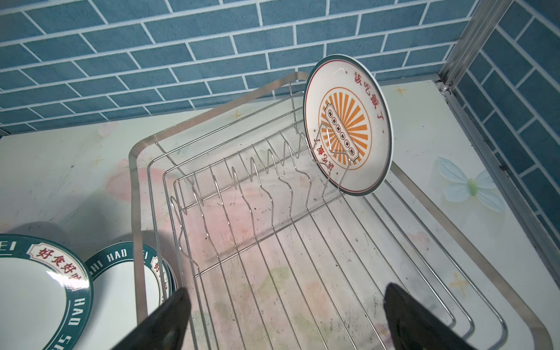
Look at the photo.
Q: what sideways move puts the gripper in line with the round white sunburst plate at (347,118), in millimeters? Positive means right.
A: 88
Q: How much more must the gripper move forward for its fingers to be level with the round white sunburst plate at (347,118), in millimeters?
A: 212
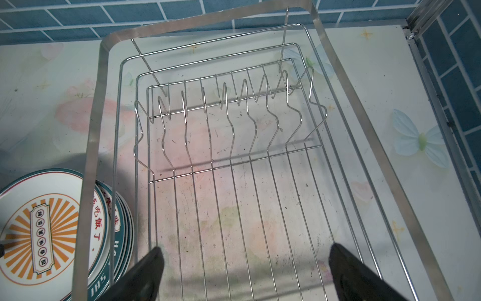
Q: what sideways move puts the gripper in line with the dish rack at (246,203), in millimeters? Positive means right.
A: 6
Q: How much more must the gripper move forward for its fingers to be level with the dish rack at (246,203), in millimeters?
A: 152
